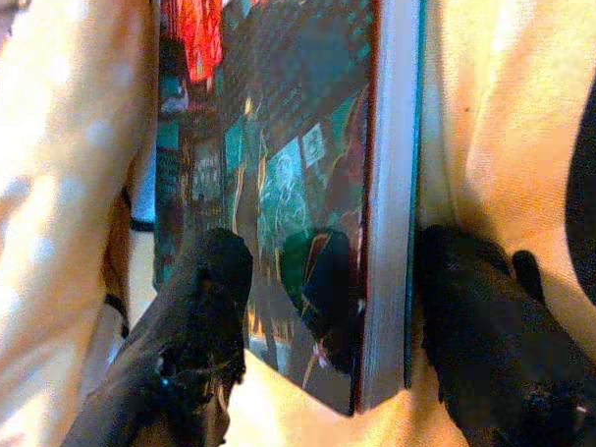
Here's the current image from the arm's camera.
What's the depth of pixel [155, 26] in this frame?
19.8 cm
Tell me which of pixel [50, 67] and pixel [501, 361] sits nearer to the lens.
pixel [501, 361]
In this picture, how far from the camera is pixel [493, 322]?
6.6 cm
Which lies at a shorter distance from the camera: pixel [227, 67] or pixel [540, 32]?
pixel [540, 32]
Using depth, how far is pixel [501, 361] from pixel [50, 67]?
20.3 cm
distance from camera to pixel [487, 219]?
8.7 cm
